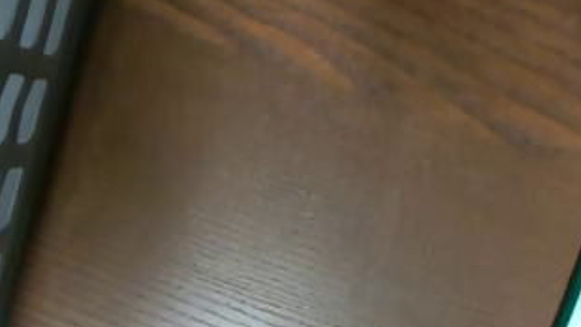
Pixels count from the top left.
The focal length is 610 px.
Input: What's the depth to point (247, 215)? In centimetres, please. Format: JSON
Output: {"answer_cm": 30.0}
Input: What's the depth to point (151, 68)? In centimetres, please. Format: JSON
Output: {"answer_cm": 30.4}
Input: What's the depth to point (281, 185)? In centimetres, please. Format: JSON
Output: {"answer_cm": 29.8}
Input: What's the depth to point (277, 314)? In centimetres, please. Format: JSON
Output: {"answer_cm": 29.9}
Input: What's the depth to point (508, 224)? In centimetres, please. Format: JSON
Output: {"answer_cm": 28.6}
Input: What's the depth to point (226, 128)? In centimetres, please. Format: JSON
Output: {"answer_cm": 30.1}
